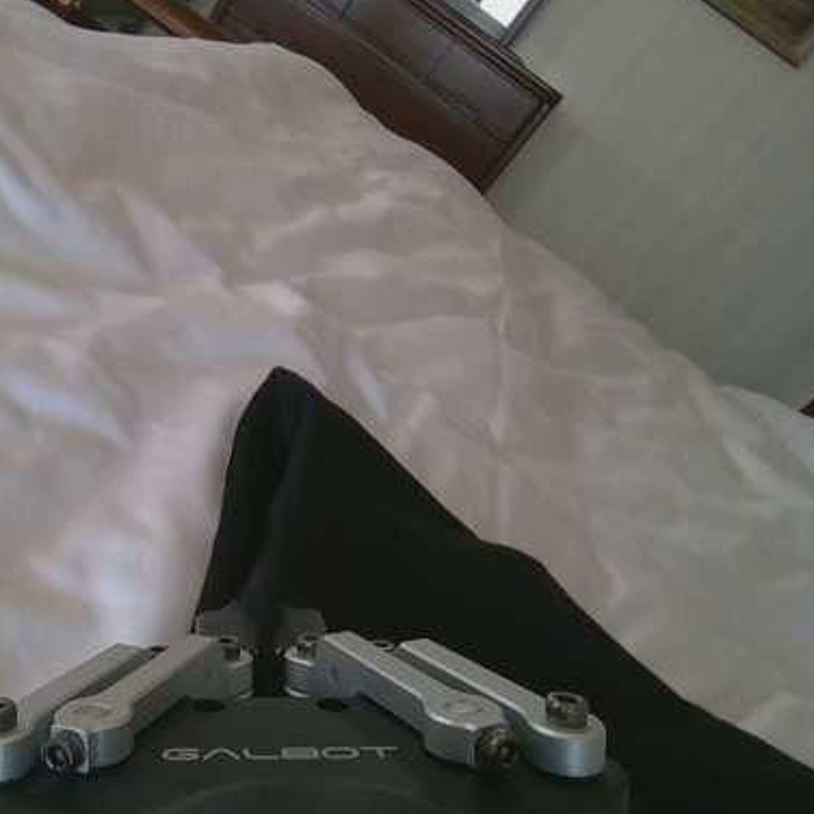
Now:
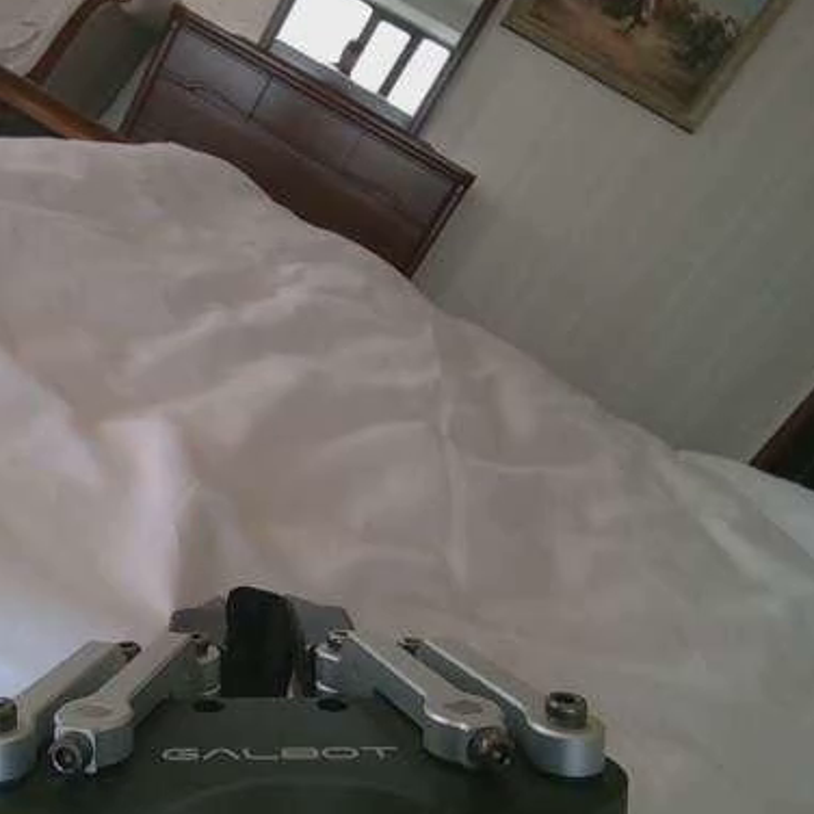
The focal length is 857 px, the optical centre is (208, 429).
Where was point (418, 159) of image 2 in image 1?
[507, 73]
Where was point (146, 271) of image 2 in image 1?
[263, 168]
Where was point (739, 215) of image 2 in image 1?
out of view
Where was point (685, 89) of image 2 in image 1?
[797, 20]
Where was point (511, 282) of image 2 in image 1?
[585, 207]
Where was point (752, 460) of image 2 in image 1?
[802, 408]
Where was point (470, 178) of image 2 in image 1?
[557, 97]
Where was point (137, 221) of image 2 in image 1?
[252, 122]
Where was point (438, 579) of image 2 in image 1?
[484, 432]
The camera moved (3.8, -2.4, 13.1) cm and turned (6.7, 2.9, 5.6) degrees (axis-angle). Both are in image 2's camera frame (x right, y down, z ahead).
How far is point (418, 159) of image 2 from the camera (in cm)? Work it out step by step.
Same point in image 1: (507, 73)
Lens distortion: small
Corrected for the turn = (507, 73) rotated by (-6.7, -2.9, -5.6) degrees = (419, 166)
Shift in y = 166 - 159 = 7 px, too small to triangulate
Estimated depth: about 282.4 cm
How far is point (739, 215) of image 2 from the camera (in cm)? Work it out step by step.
Same point in image 1: out of view, so can't triangulate
Estimated depth: about 310.2 cm
